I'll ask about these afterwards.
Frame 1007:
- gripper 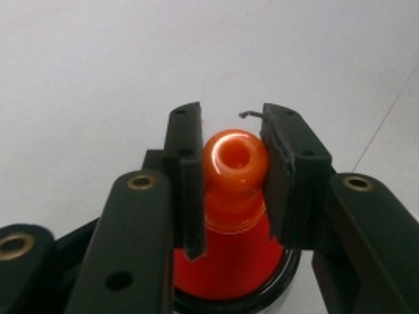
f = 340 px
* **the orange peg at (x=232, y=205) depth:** 10.1 cm
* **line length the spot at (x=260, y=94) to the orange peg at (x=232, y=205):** 10.7 cm
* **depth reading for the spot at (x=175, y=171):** 7.7 cm
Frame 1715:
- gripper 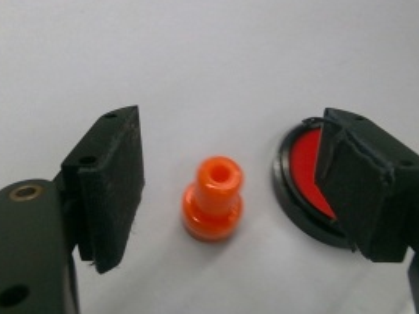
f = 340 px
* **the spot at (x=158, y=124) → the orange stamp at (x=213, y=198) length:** 7.0 cm
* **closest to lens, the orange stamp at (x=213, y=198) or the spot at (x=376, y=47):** the orange stamp at (x=213, y=198)
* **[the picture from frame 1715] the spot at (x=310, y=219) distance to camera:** 14.3 cm
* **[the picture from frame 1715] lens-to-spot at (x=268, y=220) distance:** 15.2 cm
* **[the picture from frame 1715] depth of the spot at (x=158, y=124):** 17.7 cm
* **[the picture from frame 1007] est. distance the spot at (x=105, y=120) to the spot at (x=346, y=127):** 12.7 cm
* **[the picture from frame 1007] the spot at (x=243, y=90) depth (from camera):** 19.4 cm
